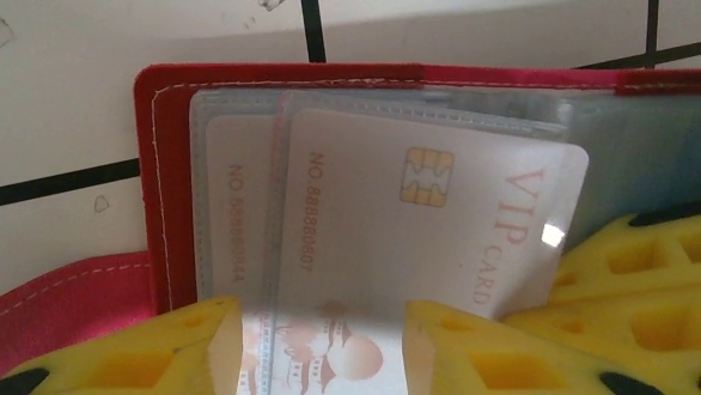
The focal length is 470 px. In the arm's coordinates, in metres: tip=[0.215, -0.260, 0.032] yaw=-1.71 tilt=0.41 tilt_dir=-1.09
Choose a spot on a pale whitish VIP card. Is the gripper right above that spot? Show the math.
Pale whitish VIP card: pixel (404, 211)
Where the gripper would land: (311, 302)
Offset right in the picture ≈ 0.016 m
Offset up in the picture ≈ 0.022 m
Picture right, in the arm's axes = (cos(yaw), sin(yaw)) = (cos(-1.71), sin(-1.71)) = (-0.139, -0.990)
Picture up, in the arm's axes = (-sin(yaw), cos(yaw)) = (0.990, -0.139)
Move = offset right × picture right + offset up × picture up = 0.016 × (-0.139, -0.990) + 0.022 × (0.990, -0.139) = (0.020, -0.019) m
Target = tip + move = (0.215, -0.260) + (0.020, -0.019) = (0.235, -0.279) m
Length of the move = √(0.020² + (-0.019)²) = 0.028 m
Lined up (within 0.02 m)? 0.028 ≥ 0.02, so no
